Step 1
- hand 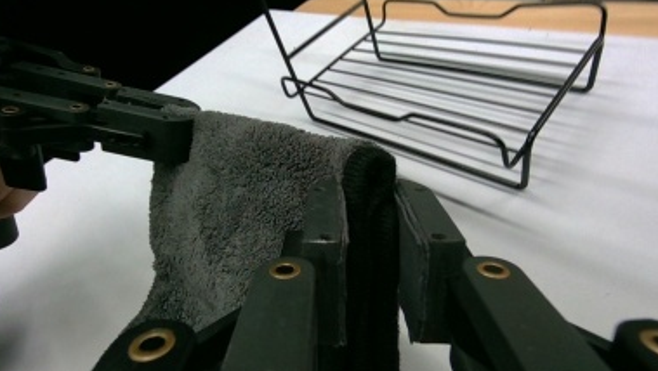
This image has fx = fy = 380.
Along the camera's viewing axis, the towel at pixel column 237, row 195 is 14.1 centimetres out.
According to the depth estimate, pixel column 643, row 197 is 20.5 centimetres from the camera.
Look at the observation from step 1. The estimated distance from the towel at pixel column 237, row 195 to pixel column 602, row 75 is 28.9 centimetres.
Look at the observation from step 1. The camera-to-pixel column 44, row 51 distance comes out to 20.1 centimetres.
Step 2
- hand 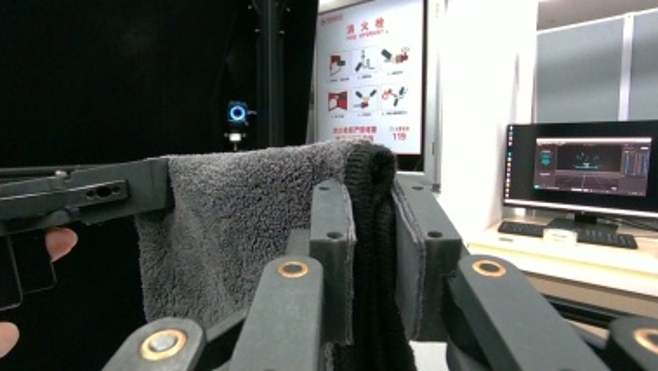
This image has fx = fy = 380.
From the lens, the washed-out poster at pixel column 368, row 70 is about 148.4 centimetres away.
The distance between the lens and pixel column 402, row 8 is 137.4 centimetres.
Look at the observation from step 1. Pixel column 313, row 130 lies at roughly 34.1 centimetres from the camera.
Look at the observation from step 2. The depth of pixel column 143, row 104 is 120.0 centimetres.
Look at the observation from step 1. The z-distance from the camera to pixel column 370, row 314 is 8.9 centimetres.
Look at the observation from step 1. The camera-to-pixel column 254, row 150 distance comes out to 13.7 centimetres.
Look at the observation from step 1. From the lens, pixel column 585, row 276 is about 18.6 centimetres away.
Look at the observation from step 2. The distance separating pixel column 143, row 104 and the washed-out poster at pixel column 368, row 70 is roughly 82.5 centimetres.
